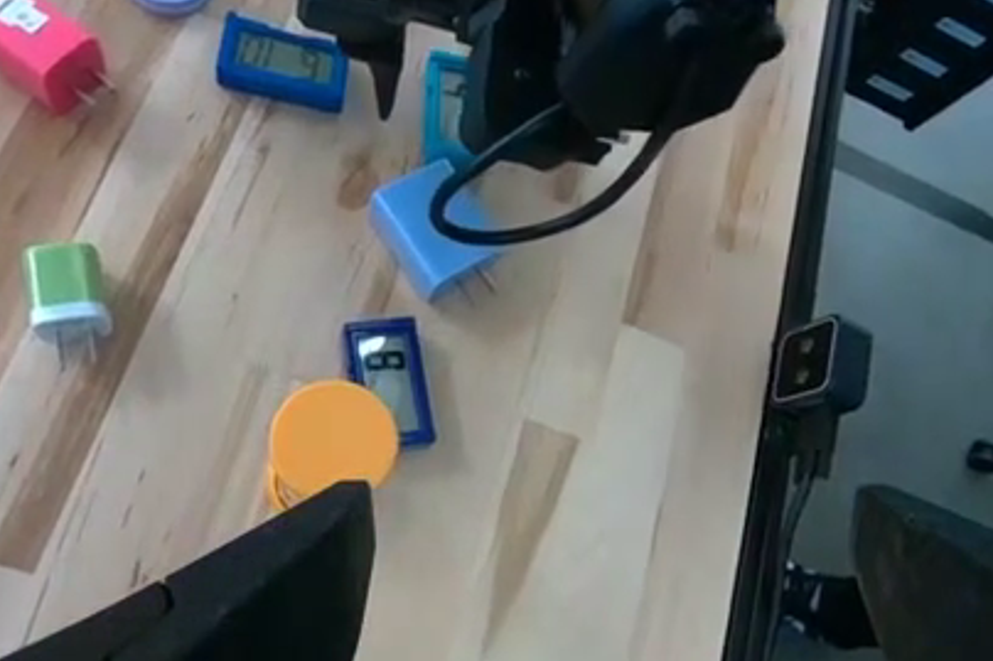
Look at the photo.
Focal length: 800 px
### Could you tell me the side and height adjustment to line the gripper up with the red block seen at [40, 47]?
Left by 22.6 centimeters, up by 7.8 centimeters.

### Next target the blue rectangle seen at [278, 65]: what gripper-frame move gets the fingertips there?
Left by 14.0 centimeters, up by 7.2 centimeters, forward by 33.4 centimeters.

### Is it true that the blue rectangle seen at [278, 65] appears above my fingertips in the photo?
Yes.

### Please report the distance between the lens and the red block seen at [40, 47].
34.3 centimeters.

